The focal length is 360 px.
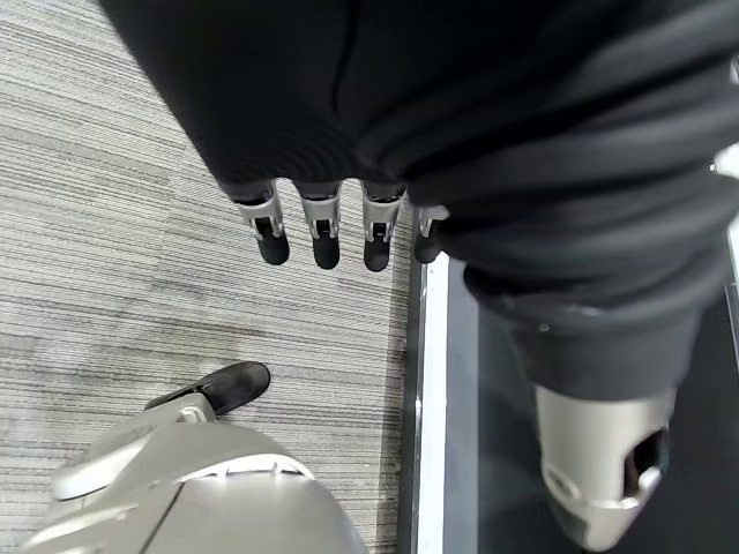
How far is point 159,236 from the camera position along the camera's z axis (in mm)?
565

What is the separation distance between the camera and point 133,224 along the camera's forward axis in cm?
55.1

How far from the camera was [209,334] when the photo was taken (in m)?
0.576

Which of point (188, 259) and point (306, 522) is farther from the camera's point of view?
point (188, 259)

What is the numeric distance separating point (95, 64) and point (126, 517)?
72.0 centimetres

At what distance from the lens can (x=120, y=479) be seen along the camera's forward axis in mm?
168

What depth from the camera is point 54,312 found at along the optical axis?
1.627ft

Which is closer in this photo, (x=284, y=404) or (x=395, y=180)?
(x=395, y=180)

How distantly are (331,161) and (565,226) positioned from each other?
50 mm

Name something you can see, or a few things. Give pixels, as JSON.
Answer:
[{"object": "grey floor", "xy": [137, 232]}]

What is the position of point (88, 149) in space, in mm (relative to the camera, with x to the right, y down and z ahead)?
(-434, -223, 539)

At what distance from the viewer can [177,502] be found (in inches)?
4.70

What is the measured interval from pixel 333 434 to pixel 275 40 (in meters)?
0.657

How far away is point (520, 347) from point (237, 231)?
0.621m

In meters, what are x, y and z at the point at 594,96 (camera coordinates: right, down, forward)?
(0.026, -0.024, 0.044)

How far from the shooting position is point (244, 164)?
8.5cm

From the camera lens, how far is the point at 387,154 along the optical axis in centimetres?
6.3

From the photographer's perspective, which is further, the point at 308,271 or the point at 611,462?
the point at 308,271
